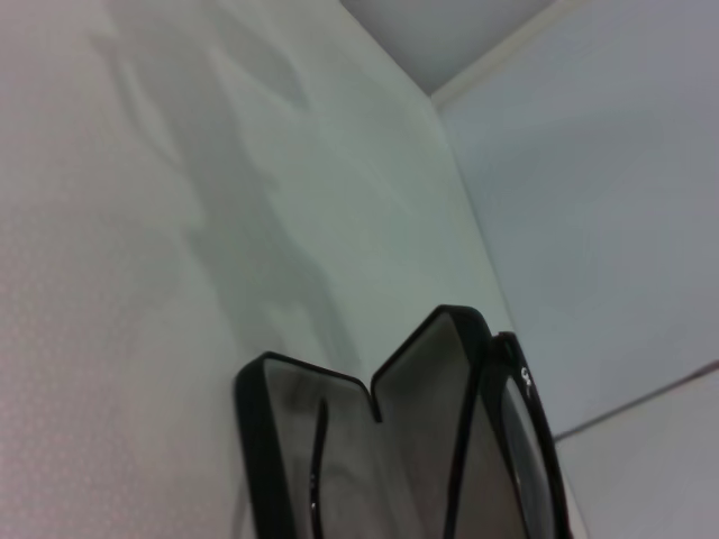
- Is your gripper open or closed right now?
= My gripper looks closed, with its two fingers together.
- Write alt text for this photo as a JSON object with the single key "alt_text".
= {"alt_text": "Grey gripper fingers with black edges in front of a pale surface crossed by a soft shadow, with light panels to the right."}
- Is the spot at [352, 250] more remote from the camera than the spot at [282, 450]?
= Yes.
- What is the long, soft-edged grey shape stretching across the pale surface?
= It looks like a shadow cast on the surface.
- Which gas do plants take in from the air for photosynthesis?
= Carbon dioxide
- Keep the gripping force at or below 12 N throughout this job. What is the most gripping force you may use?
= 12 N
